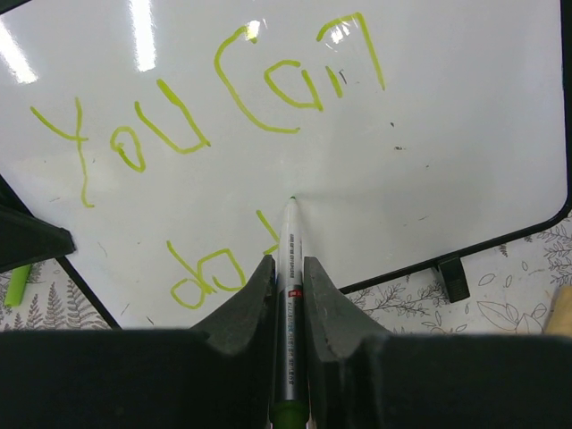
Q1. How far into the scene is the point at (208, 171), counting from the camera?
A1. 21.2 cm

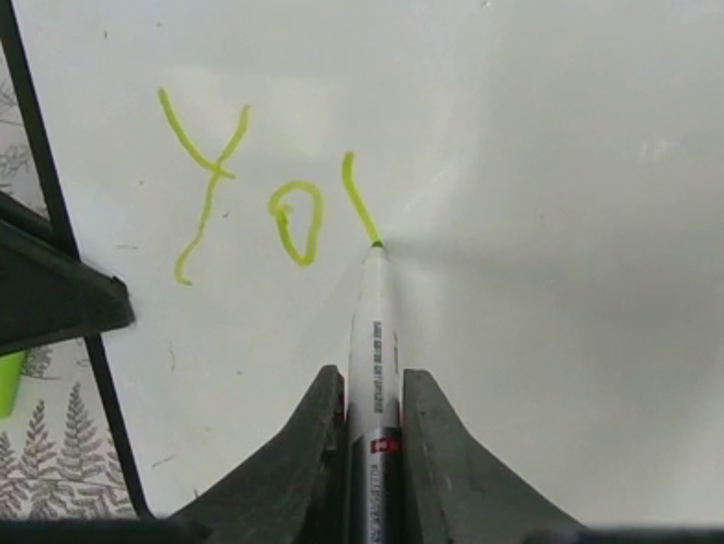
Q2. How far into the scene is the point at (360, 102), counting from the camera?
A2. 20.4 cm

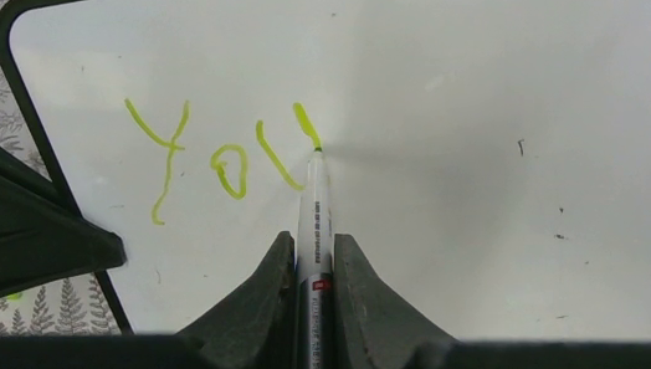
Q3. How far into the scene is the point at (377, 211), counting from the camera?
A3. 22.3 cm

